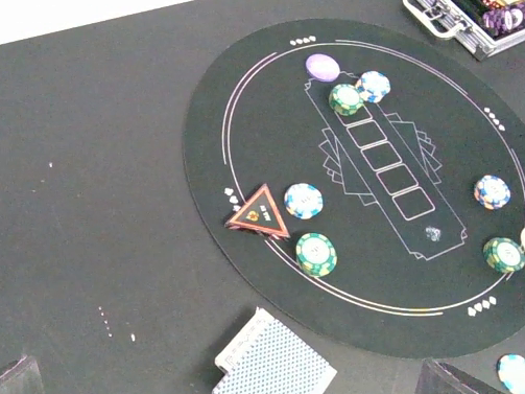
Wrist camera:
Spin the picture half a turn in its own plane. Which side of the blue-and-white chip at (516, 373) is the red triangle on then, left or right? Right.
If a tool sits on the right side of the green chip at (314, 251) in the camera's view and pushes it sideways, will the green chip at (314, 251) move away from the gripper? No.
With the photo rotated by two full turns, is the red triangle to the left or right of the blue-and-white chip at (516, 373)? Left.
